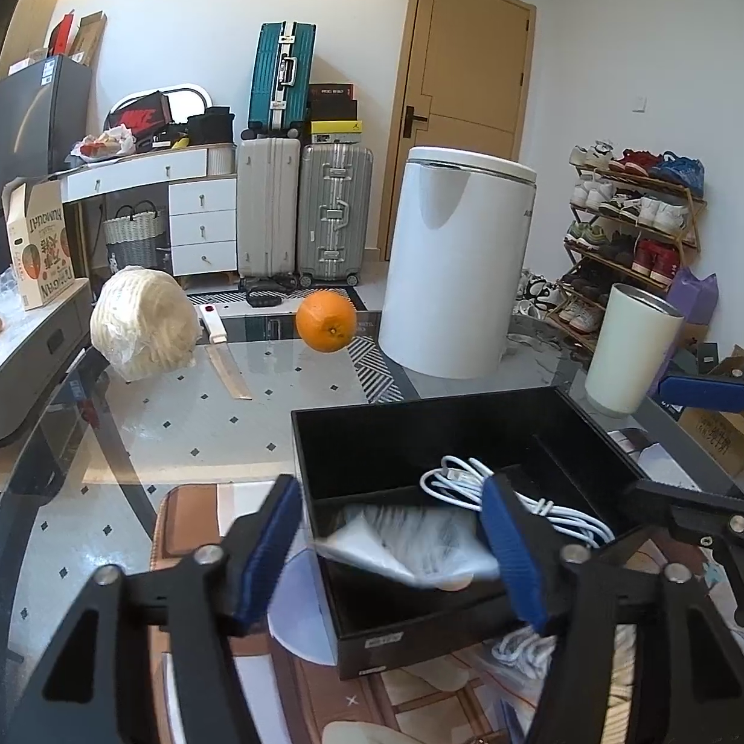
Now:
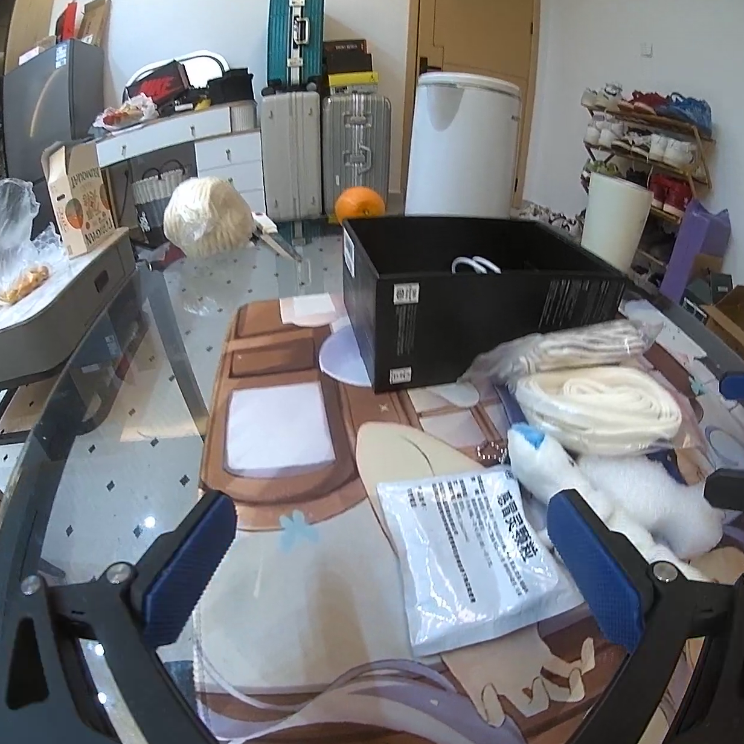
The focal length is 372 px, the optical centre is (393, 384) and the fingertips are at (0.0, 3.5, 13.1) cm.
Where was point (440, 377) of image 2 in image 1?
[421, 659]
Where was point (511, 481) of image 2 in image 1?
out of view
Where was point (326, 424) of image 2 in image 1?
[283, 722]
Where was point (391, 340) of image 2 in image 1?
[361, 659]
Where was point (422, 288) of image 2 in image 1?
[405, 633]
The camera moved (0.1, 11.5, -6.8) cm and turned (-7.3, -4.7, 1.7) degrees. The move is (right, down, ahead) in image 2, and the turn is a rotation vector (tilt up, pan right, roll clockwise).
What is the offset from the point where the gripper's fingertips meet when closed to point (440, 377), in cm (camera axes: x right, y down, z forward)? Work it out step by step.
Same point in image 1: (421, 659)
Lens distortion: too large to triangulate
Depth by eye ≈ 22.3 cm
Right of the camera = (x − centre x) × depth ÷ focal length = (440 − 393) × 22.3 ÷ 372 = 2.8 cm
Down from the camera = (y − centre y) × depth ÷ focal length = (377 − 384) × 22.3 ÷ 372 = -0.4 cm
From the fingertips = (right, down, depth) − fingertips = (2.8, -0.4, 22.3) − (0.0, 3.5, 13.1) = (2.8, -3.9, 9.2) cm
If I closed now, would that point be between the fingertips? no
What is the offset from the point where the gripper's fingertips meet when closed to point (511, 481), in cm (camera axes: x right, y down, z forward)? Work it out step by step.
Same point in image 1: out of view, so can't triangulate
Depth by eye ≈ 15.8 cm
Right of the camera ≈ 5.3 cm
Down from the camera ≈ 4.4 cm
From the fingertips = (right, down, depth) − fingertips = (5.3, 4.4, 15.8) − (0.0, 3.5, 13.1) = (5.3, 0.9, 2.7) cm
If I closed now, would that point be between the fingertips? no
